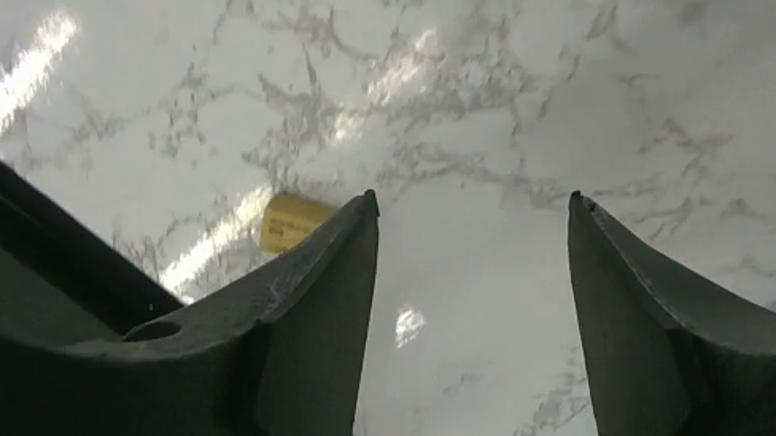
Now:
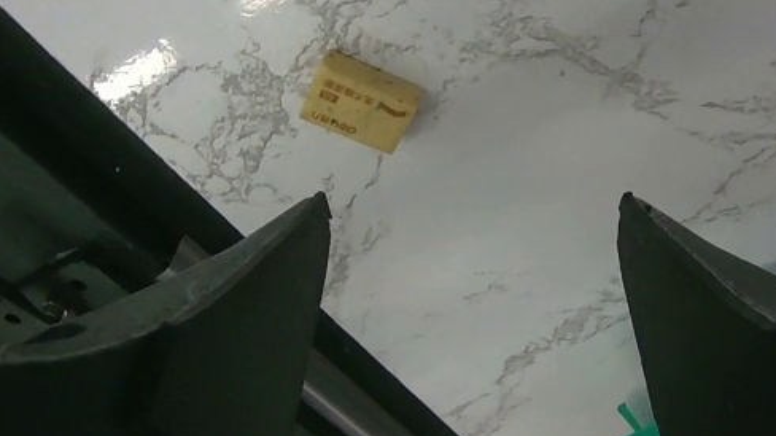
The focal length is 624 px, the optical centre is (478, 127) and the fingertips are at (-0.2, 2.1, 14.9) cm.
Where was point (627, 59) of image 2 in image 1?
[512, 166]
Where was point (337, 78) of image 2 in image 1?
[279, 216]
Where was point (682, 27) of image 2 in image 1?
[549, 133]
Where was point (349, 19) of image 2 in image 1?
[286, 168]
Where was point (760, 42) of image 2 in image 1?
[621, 135]
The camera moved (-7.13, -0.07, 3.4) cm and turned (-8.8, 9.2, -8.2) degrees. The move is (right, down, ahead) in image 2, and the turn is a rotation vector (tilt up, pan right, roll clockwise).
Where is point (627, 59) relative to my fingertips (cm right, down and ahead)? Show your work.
Match in image 1: (512, 166)
Lens distortion: small
Without the rotation = (512, 166) rotated by (8.8, -9.2, 8.2) degrees = (413, 67)
Disparity in x = 413 - 627 = -214 px
Pixels from centre = 413 - 478 = -65 px
Depth = (focal length * move right - pixels from centre * move ahead) / disparity = (624 * (-7.13) - (-65) * 3.4) / (-214) = (-4449.12 - (-221)) / (-214) = -4228.12 / (-214) = 19.8 cm
Right of the camera = (x - centre x) * depth / focal length = (627 - 478) * 19.8 / 624 = 4.7 cm
Down from the camera = (y - centre y) * depth / focal length = (59 - 127) * 19.8 / 624 = -2.2 cm
Offset = (right, down, depth) - fingertips = (4.7, -2.2, 19.8) - (-0.2, 2.1, 14.9) = (4.9, -4.3, 4.9) cm
If I closed now, would that point be between the fingertips? no
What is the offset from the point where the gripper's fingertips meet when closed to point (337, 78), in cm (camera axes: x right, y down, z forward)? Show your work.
Match in image 1: (279, 216)
Lens distortion: small
Without the rotation = (279, 216) rotated by (8.8, -9.2, 8.2) degrees = (159, 84)
Disparity in x = 159 - 337 = -178 px
Pixels from centre = 159 - 478 = -319 px
Depth = (focal length * move right - pixels from centre * move ahead) / disparity = (624 * (-7.13) - (-319) * 3.4) / (-178) = (-4449.12 - (-1084.6)) / (-178) = -3364.52 / (-178) = 18.9 cm
Right of the camera = (x - centre x) * depth / focal length = (337 - 478) * 18.9 / 624 = -4.3 cm
Down from the camera = (y - centre y) * depth / focal length = (78 - 127) * 18.9 / 624 = -1.5 cm
Offset = (right, down, depth) - fingertips = (-4.3, -1.5, 18.9) - (-0.2, 2.1, 14.9) = (-4.1, -3.6, 4.0) cm
If I closed now, would that point be between the fingertips? no
